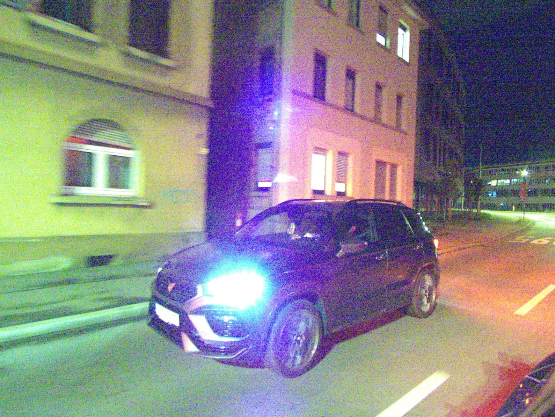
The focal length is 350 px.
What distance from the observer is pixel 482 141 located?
5126cm

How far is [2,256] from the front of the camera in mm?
5727

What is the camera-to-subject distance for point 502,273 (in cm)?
824

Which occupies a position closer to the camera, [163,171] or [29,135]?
[29,135]

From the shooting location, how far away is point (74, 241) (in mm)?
6515

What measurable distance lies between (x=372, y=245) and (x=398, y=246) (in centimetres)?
49

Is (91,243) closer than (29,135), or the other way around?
(29,135)

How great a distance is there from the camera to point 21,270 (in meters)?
5.95

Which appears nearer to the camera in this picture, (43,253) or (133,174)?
(43,253)

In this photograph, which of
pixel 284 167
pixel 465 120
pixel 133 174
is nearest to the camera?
pixel 133 174

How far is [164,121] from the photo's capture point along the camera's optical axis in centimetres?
781

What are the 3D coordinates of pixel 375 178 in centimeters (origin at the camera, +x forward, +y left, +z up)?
(1460, -403, 119)

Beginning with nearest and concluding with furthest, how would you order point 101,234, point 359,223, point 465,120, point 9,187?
point 359,223, point 9,187, point 101,234, point 465,120

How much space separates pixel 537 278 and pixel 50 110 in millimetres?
10399

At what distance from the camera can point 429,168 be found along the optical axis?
105 feet

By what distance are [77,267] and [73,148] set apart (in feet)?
7.48

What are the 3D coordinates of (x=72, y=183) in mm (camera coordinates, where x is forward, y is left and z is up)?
(7060, 4312, 517)

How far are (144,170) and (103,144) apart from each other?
1.02 meters

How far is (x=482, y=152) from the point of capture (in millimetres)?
51279

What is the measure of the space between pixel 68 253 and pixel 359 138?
421 inches

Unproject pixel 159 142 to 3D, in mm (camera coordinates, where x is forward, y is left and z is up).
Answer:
(7768, 2691, 1457)

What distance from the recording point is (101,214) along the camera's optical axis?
694 centimetres

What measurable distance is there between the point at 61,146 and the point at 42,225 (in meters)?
1.45
